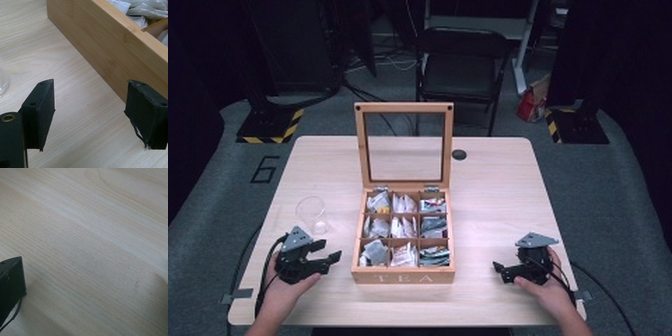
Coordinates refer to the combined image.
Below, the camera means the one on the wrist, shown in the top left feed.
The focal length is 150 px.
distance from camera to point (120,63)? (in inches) 5.8 in
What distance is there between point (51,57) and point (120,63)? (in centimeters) 9.1 cm
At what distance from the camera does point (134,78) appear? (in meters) 0.142 m
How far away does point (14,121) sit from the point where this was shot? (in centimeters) 6.2 cm
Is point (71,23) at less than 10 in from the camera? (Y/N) Y
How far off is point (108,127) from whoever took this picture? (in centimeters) 15.3 cm
